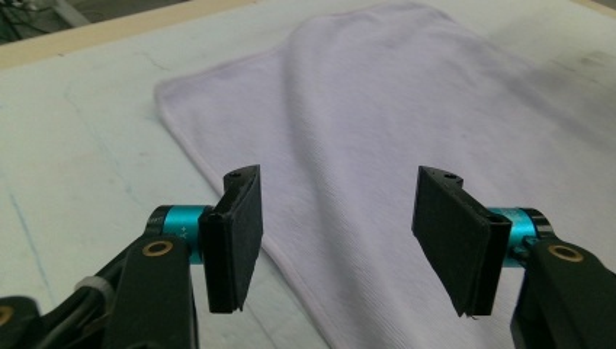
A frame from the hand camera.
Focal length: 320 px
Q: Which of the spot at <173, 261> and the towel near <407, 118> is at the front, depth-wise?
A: The spot at <173, 261>
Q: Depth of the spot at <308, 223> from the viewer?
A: 190 mm
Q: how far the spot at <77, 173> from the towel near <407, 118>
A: 238 mm
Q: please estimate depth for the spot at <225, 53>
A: 291 mm
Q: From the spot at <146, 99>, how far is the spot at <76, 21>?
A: 1561 mm
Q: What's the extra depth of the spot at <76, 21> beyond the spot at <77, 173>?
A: 1173 mm
